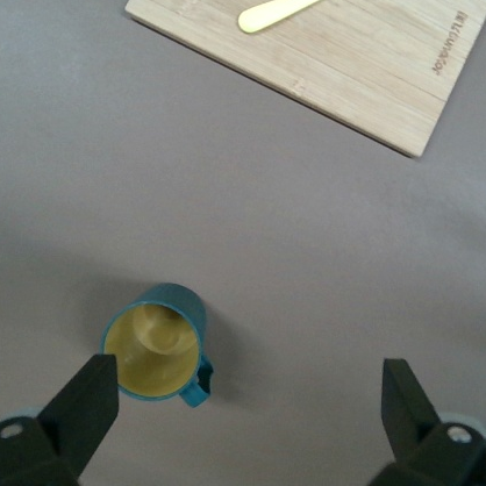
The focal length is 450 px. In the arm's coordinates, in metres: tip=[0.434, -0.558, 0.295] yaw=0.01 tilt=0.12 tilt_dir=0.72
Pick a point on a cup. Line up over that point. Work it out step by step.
Cup: pixel (155, 335)
Spot straight below the gripper: (242, 270)
Offset right in the image ~ -0.090 m
Offset up in the image ~ -0.063 m
Image right, in the arm's axes = (cos(yaw), sin(yaw)) = (cos(0.01), sin(0.01)) = (1.000, 0.010)
Image up, in the arm's axes = (-sin(yaw), cos(yaw)) = (-0.010, 1.000)
Move = offset right * image right + offset up * image up = -0.090 * (1.000, 0.010) + (-0.063) * (-0.010, 1.000) = (-0.089, -0.064) m
New position = tip + move = (0.434, -0.558) + (-0.089, -0.064) = (0.345, -0.622) m
Distance to move = sqrt((-0.089)**2 + (-0.064)**2) = 0.110 m
Lined up before the move (within 0.02 m)? 0.110 >= 0.02, so no
